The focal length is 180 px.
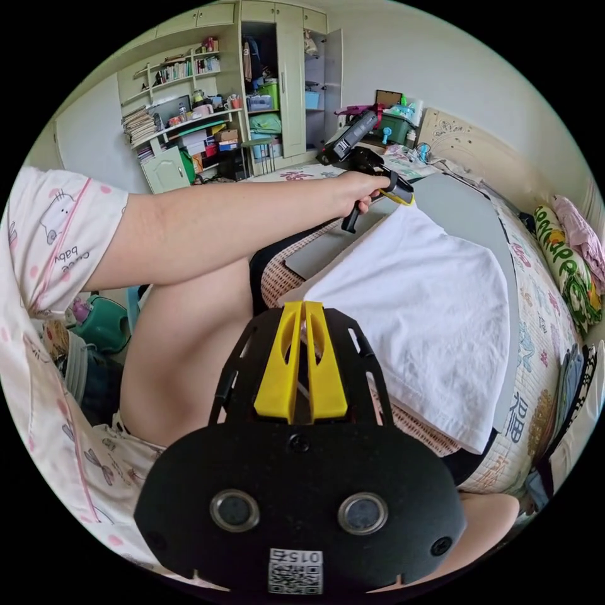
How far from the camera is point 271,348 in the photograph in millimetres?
84

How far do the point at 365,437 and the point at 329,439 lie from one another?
0.038 feet

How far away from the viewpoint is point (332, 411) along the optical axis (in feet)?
0.192

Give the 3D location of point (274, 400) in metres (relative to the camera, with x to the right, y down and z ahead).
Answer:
(-0.009, 0.035, 0.063)

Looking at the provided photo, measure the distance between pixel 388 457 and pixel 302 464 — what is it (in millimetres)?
26

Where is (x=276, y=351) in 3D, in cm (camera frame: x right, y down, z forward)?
(-1.0, 2.0, 8.2)

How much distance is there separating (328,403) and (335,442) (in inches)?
0.70

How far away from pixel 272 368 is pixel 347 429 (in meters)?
0.040

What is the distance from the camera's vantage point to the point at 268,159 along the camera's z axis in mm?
1874

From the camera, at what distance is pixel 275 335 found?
0.091 m

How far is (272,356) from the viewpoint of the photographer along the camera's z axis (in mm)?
80

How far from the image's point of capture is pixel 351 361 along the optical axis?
7.7 cm

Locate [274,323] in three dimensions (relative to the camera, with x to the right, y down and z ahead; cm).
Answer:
(-1.4, 0.8, 9.9)

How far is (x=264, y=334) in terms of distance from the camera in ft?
0.300

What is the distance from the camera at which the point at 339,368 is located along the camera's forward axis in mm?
74

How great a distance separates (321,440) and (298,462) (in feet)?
0.033

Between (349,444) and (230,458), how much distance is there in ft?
0.118

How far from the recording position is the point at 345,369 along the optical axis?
7.3cm
